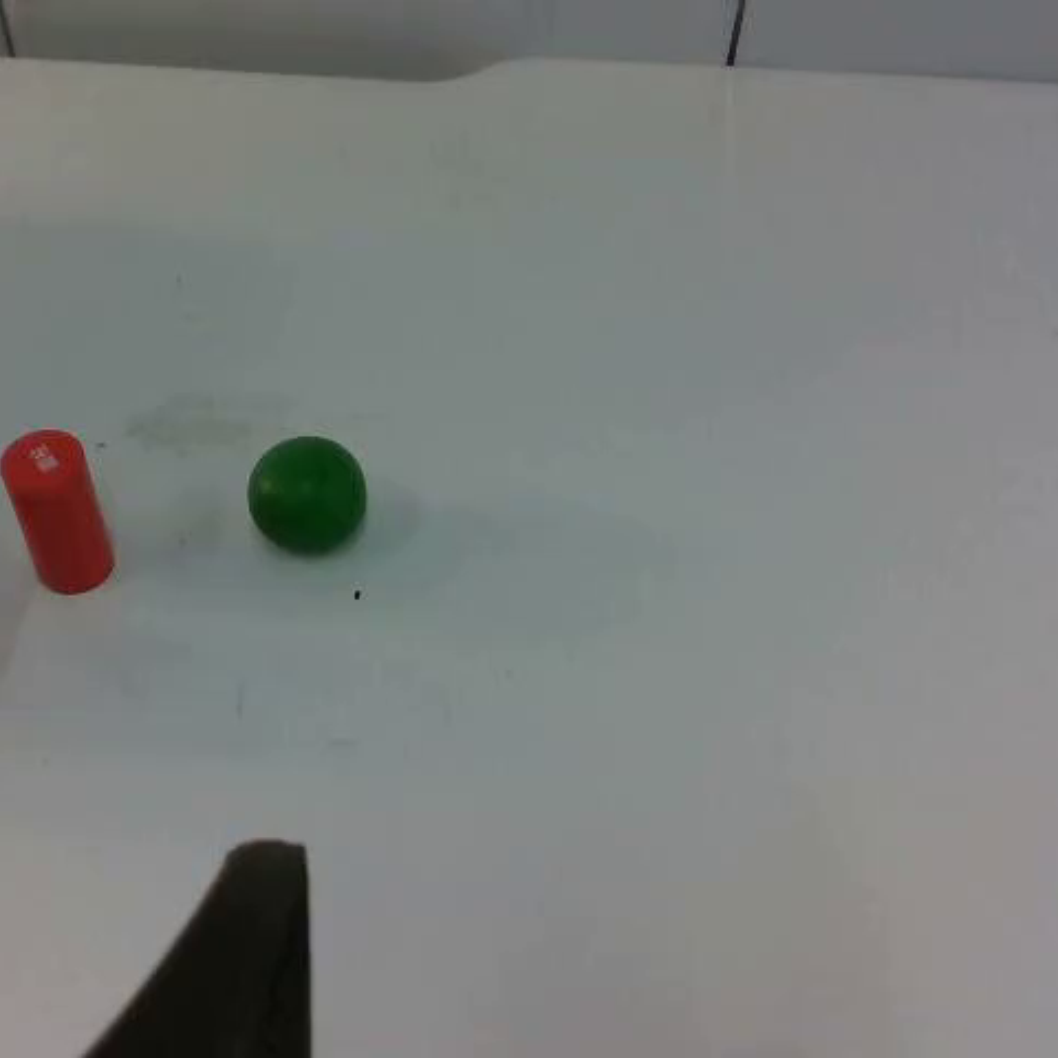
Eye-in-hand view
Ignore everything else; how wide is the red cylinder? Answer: Something like 2.6 cm.
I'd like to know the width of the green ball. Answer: I'd put it at 4.3 cm.
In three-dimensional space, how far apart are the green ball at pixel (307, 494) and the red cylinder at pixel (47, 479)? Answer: Just about 9.1 cm.
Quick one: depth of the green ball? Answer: Somewhere near 48.4 cm.
